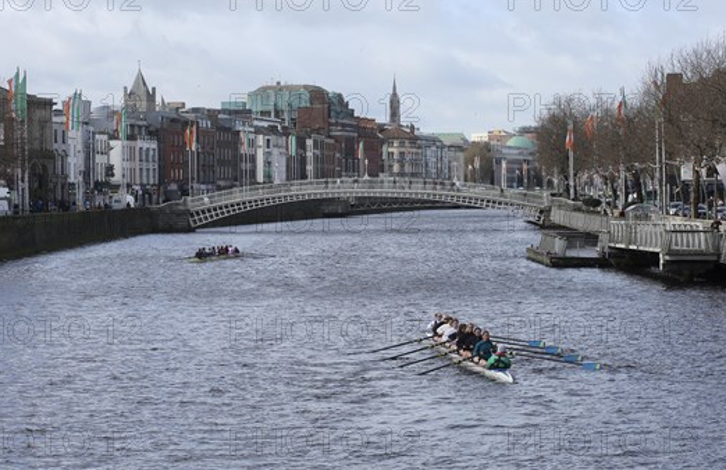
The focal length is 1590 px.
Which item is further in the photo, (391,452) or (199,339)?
(199,339)

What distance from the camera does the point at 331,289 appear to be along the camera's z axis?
6917cm

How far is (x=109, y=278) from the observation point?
75881 mm

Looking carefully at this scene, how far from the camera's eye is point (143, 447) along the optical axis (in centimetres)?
3253

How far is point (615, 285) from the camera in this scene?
67.3m

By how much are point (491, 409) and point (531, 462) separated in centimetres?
542

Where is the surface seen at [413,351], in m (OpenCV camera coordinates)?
(1.41, 3.23, 44.25)

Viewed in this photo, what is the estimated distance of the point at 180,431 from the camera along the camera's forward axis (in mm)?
34128

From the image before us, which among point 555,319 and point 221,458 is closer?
point 221,458

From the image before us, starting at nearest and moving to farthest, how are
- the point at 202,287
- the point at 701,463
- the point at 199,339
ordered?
the point at 701,463, the point at 199,339, the point at 202,287

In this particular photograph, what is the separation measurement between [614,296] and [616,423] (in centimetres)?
2817

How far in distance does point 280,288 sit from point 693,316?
22185 millimetres

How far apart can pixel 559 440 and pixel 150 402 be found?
1023 cm

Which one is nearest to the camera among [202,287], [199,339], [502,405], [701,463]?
[701,463]

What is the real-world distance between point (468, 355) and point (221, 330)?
1309 cm

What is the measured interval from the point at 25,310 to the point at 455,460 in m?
31.2

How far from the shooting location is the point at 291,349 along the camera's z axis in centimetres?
4732

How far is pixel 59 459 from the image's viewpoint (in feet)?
103

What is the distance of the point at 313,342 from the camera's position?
4904cm

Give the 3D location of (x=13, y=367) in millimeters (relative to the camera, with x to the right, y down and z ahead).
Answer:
(-9495, 3606, 43206)

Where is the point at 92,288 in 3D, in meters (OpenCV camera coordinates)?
(-11.91, 2.36, 70.13)

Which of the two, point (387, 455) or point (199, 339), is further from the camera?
point (199, 339)

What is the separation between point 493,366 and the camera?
4062 centimetres
